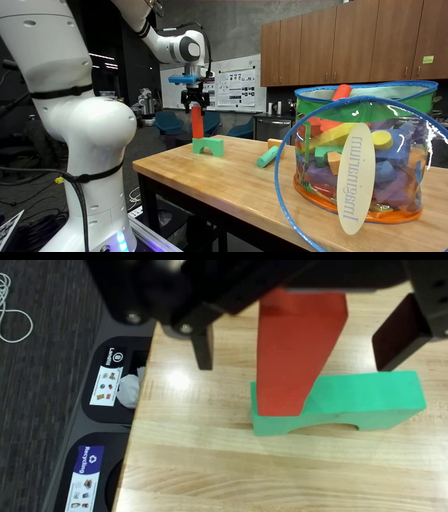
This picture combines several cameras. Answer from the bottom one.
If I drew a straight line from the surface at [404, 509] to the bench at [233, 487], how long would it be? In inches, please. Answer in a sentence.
From the surface at [404, 509] to the bench at [233, 487] it is 6 in.
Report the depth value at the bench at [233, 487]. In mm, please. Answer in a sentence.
Looking through the camera, the bench at [233, 487] is about 269 mm away.
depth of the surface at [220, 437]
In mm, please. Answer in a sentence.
Looking through the camera, the surface at [220, 437] is about 288 mm away.
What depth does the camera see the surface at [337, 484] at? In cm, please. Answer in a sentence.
The camera sees the surface at [337, 484] at a depth of 26 cm.
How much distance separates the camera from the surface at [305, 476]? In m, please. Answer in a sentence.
From the viewpoint of this photo, the surface at [305, 476] is 0.27 m away.
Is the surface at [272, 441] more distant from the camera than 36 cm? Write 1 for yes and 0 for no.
0
